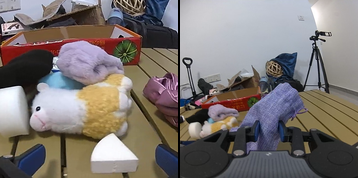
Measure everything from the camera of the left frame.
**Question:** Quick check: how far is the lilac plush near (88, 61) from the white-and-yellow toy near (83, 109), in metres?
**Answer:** That's roughly 0.054 meters.

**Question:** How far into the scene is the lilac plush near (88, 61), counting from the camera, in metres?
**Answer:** The depth is 0.195 meters.

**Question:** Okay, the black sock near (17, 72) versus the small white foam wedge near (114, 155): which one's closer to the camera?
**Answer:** The small white foam wedge, it seems.

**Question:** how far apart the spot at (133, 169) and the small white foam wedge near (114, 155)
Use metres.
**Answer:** Estimated: 0.026 meters.

